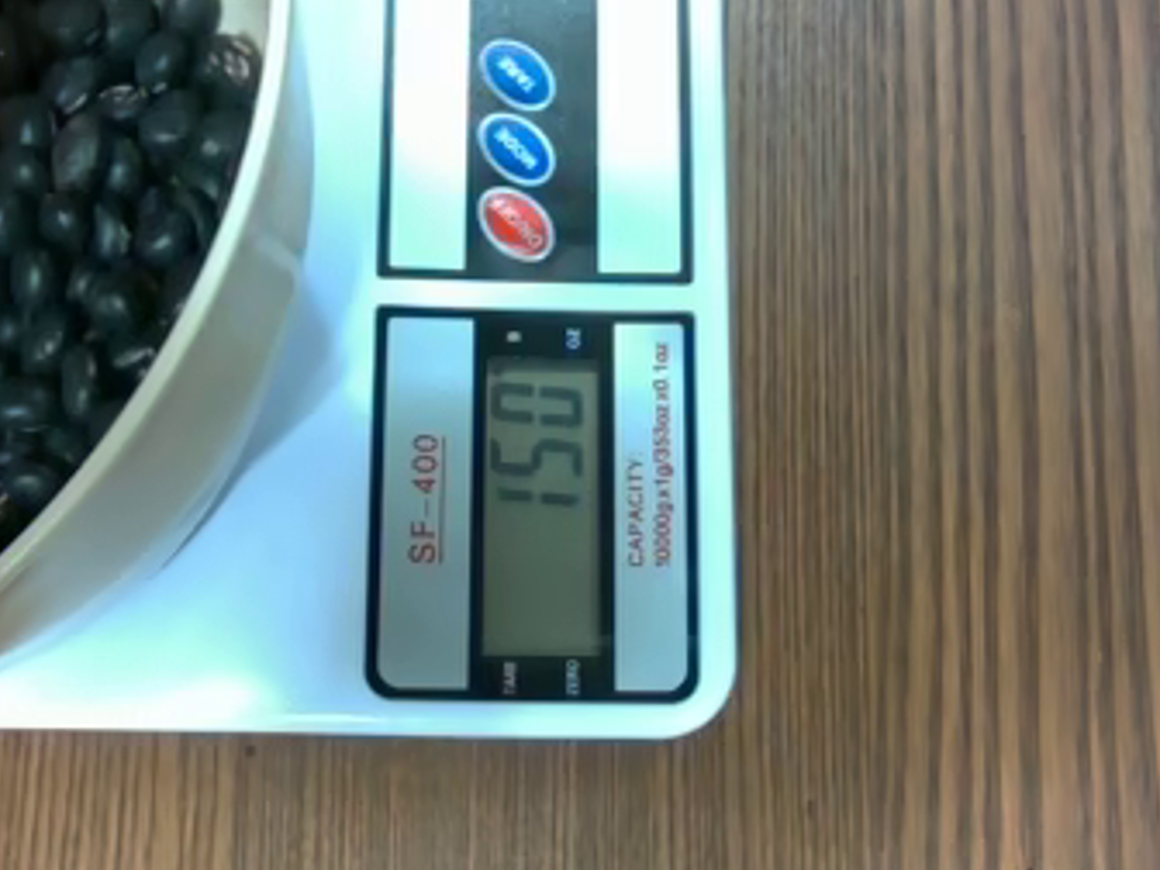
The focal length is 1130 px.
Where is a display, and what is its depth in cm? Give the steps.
Location: (543, 388)
Endpoints: (542, 360), (542, 654)
Apparent size = 654 − 360 = 294 px
Actual size ≈ 5.1 cm
Depth = focal length × actual size ÷ apparent size = 1130 × 5.1 ÷ 294 = 19.6 cm
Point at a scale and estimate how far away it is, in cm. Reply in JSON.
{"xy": [450, 574], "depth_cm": 19.0}
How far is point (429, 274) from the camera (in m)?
0.197
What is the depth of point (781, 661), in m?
0.203
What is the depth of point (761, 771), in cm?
20.1
